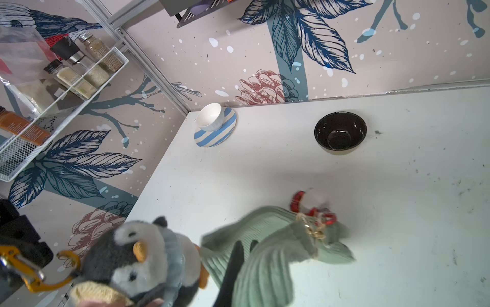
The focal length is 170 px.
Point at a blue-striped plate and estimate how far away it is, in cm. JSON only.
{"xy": [206, 139], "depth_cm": 70.5}
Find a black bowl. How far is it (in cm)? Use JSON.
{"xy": [341, 130], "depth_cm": 45.1}
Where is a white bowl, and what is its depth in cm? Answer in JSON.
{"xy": [215, 117], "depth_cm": 70.7}
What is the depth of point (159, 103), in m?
0.822
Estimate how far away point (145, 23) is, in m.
0.611
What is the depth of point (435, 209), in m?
0.320
